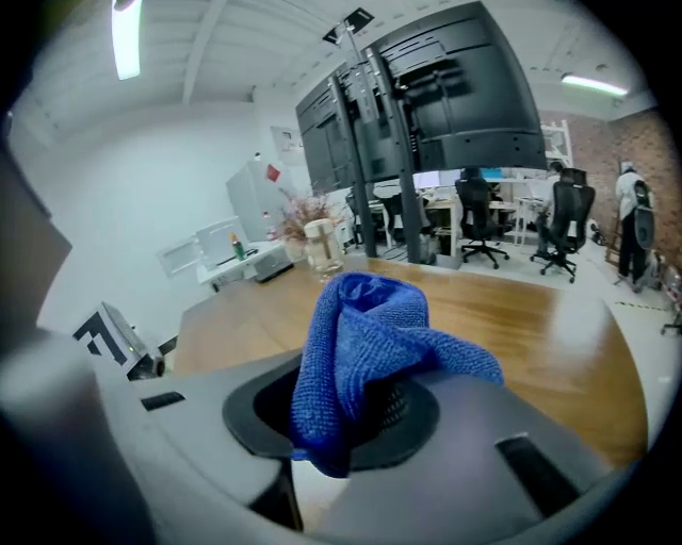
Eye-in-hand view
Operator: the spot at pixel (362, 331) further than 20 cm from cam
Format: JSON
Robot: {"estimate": false}
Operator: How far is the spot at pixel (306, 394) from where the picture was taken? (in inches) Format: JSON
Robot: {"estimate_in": 2.6}
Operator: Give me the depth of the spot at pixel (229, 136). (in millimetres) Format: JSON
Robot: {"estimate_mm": 1364}
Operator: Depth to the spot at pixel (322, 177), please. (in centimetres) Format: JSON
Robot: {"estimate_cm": 90.7}
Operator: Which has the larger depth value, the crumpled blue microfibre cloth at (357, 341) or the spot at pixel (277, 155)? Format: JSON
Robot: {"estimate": "spot at pixel (277, 155)"}
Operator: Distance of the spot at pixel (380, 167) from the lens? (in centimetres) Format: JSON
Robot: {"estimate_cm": 58.2}
